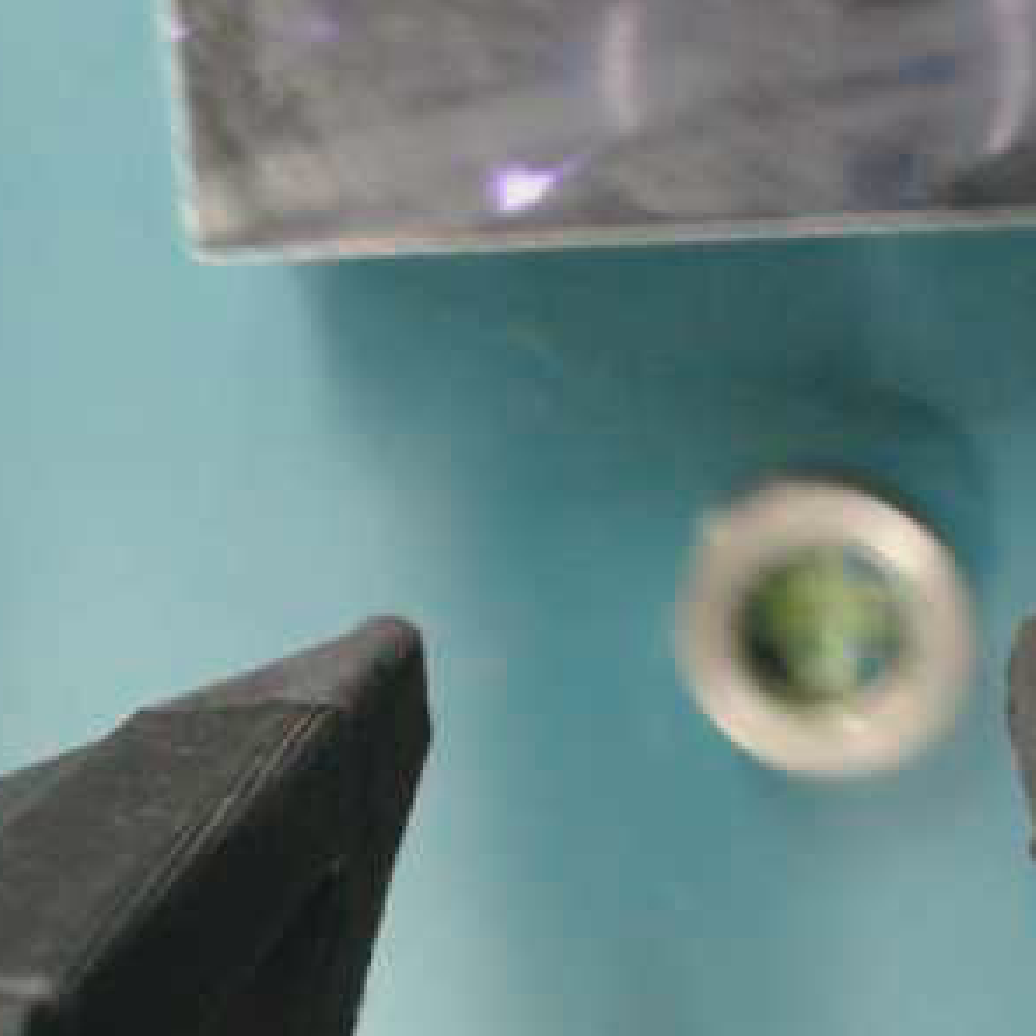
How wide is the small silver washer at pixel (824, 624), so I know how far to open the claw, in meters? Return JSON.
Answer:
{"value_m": 0.025}
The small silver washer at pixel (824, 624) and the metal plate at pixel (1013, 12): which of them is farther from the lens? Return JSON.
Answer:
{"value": "small silver washer"}
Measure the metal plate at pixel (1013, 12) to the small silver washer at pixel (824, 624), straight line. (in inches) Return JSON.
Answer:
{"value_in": 2.3}
